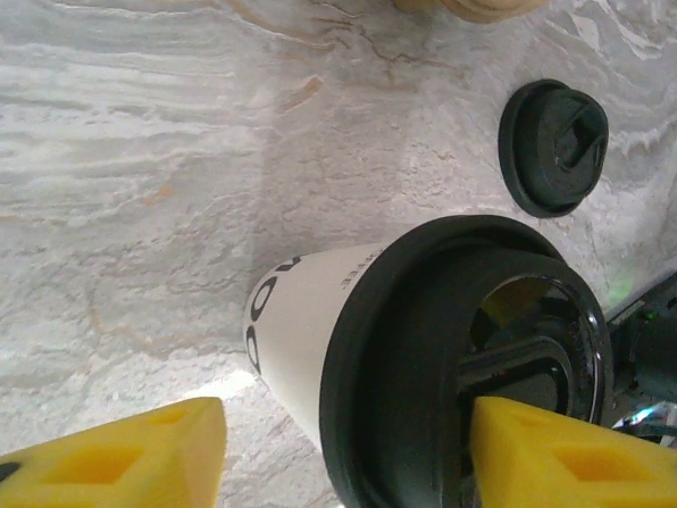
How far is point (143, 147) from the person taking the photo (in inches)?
6.85

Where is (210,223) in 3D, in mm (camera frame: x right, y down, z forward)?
(-54, -13, 188)

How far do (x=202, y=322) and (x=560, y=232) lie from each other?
0.806 ft

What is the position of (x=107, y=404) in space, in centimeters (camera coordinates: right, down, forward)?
(-8.9, 5.8, 17.0)

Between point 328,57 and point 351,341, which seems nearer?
point 351,341

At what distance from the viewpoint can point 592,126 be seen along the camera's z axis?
0.284m

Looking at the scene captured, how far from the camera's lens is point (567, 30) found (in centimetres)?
30.4

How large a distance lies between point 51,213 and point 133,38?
0.074 metres

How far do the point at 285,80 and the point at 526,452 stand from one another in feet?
0.596

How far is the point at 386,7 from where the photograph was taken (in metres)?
0.229

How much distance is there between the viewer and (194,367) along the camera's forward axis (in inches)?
7.32

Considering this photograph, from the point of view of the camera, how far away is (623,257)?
0.346 meters

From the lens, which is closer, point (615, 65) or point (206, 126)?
point (206, 126)

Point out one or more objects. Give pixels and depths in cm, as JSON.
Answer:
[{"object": "loose black lid", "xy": [556, 146], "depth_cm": 27.2}, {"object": "white takeout coffee cup", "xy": [297, 334], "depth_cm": 13.1}]

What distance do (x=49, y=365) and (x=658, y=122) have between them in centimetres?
45.2

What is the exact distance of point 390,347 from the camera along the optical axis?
0.310ft

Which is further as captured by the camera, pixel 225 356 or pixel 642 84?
pixel 642 84

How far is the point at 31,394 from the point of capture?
0.518ft
